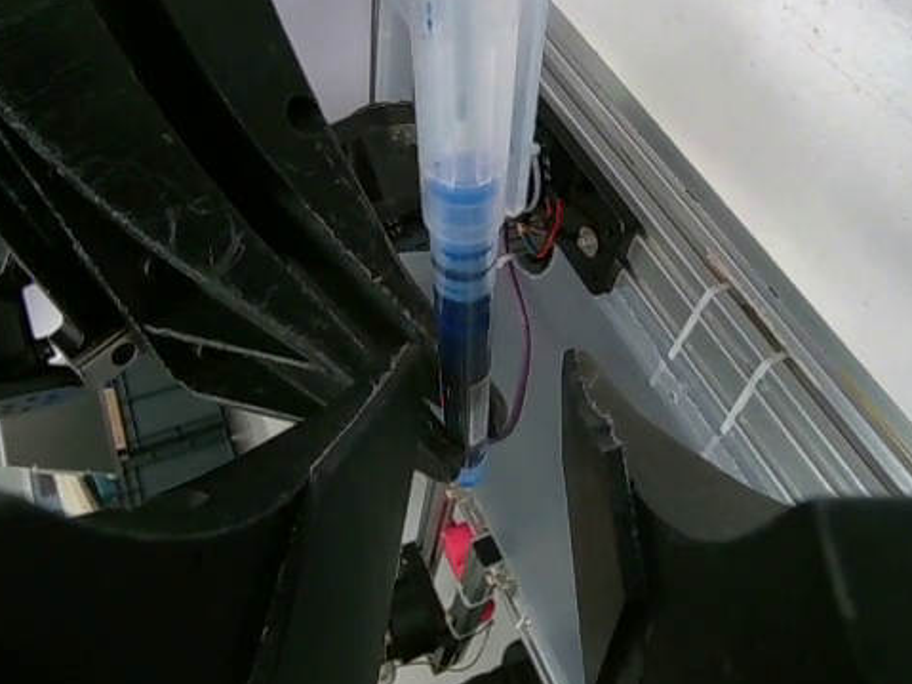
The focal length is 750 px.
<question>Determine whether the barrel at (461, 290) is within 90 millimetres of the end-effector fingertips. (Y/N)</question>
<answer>Y.</answer>
